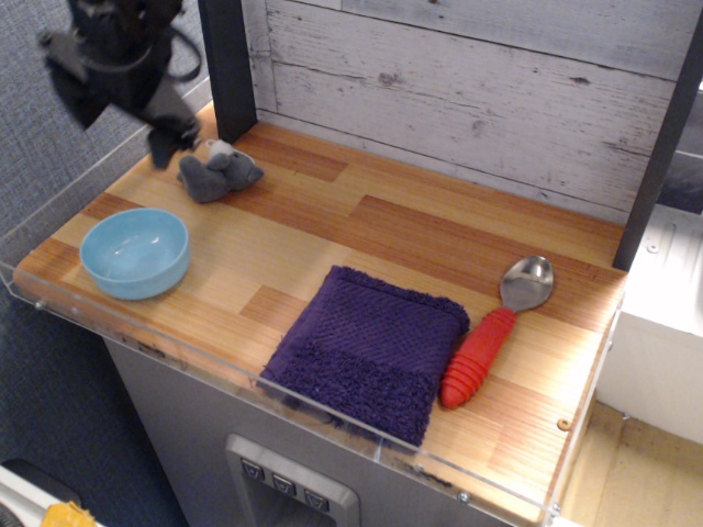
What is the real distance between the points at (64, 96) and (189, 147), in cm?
8.1
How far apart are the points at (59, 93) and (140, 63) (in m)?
0.091
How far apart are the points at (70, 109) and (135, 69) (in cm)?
8.8
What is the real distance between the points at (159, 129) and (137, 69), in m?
0.047
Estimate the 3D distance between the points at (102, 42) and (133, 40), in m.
0.015
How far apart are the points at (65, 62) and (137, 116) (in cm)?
4.9
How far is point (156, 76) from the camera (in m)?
0.389
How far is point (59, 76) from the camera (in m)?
0.392
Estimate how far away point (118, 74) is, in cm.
35.0
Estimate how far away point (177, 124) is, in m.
0.383
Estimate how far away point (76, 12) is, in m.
0.317
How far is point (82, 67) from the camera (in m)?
0.381
